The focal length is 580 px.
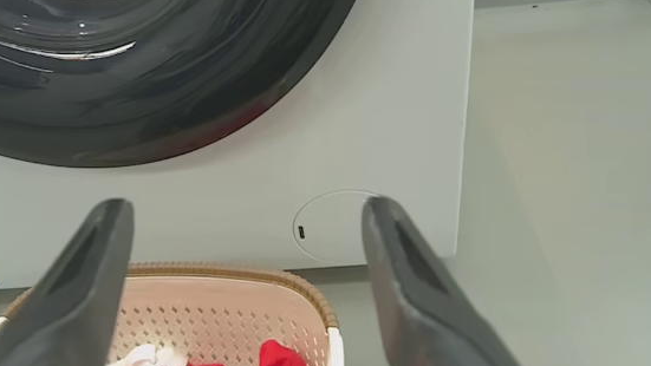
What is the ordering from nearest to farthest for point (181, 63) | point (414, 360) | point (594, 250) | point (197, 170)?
point (414, 360), point (181, 63), point (197, 170), point (594, 250)

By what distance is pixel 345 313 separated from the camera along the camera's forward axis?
625 millimetres

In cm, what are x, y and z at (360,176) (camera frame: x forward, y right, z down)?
(55.6, 3.3, -0.6)

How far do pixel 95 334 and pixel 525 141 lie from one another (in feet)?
2.688

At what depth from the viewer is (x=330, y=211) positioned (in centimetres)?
58.1

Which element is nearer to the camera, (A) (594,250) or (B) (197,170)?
(B) (197,170)

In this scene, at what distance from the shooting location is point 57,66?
0.457m

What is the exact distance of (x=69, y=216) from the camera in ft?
1.884

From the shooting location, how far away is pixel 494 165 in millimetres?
808

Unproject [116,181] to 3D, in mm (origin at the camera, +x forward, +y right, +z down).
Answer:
(543, -201, -2)

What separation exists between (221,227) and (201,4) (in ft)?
0.784

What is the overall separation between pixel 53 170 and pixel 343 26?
302 mm

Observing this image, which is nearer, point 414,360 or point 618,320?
point 414,360

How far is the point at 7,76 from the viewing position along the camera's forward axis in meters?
0.459

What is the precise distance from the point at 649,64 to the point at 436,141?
1.961 ft

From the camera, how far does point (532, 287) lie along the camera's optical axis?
0.640m

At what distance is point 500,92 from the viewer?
942 mm

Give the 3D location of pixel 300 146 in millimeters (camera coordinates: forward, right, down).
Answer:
(530, -23, -32)

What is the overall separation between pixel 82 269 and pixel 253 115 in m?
0.383

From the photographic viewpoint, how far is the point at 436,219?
59.4 centimetres

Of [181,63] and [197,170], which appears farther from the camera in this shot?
[197,170]

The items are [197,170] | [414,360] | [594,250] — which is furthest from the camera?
[594,250]

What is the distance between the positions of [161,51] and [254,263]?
26.5 cm
